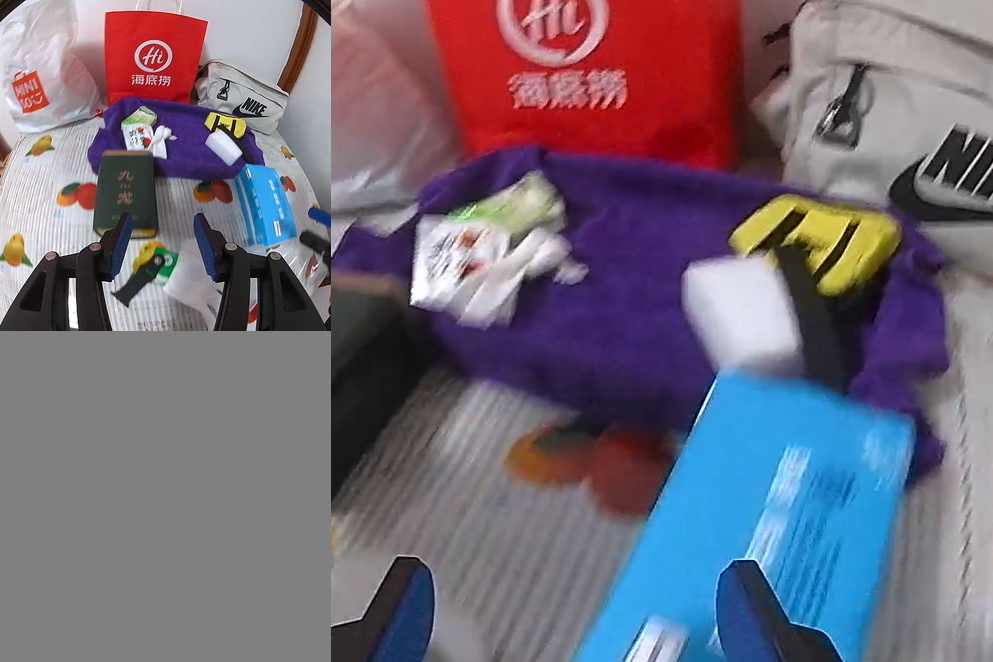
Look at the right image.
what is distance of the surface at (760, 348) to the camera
The depth is 30.2cm.
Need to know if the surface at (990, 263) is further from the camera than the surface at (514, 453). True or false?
True.
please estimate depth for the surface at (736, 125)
About 49.8cm.
